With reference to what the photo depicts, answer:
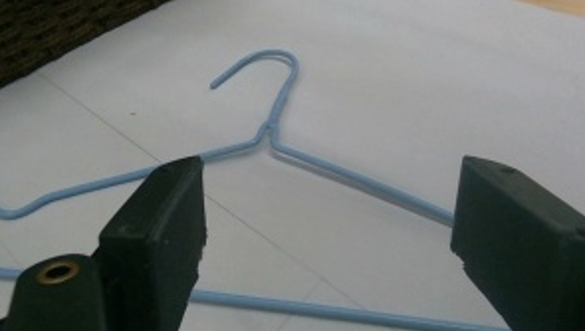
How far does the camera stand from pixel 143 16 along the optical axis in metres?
0.382

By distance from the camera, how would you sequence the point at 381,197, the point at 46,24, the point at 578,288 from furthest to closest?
the point at 46,24 → the point at 381,197 → the point at 578,288

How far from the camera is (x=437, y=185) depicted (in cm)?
23.6

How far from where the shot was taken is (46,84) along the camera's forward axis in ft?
1.066

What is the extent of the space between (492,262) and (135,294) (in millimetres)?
69

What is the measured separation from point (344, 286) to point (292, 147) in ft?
0.298

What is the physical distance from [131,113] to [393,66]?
0.187 m

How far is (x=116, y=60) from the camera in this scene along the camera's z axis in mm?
339

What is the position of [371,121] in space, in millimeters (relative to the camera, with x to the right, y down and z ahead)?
(50, -28, 273)

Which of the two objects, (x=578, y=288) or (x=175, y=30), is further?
(x=175, y=30)

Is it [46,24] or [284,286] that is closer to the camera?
[284,286]

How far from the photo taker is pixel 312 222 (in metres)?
0.226

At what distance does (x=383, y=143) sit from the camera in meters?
0.259

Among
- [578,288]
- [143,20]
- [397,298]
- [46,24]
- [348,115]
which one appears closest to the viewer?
[578,288]

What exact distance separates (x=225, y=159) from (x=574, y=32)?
0.900ft

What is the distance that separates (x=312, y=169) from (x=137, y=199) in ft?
0.565

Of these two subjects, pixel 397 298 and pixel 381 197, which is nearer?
pixel 397 298

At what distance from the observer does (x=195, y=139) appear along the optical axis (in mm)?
274

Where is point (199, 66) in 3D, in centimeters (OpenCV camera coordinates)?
(-7.1, -7.5, 32.6)

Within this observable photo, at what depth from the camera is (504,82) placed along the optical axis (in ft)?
0.946

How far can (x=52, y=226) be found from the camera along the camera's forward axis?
9.28 inches

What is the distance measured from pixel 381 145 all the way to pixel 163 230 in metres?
0.200

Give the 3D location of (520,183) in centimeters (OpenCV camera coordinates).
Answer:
(4.6, 0.4, 8.7)
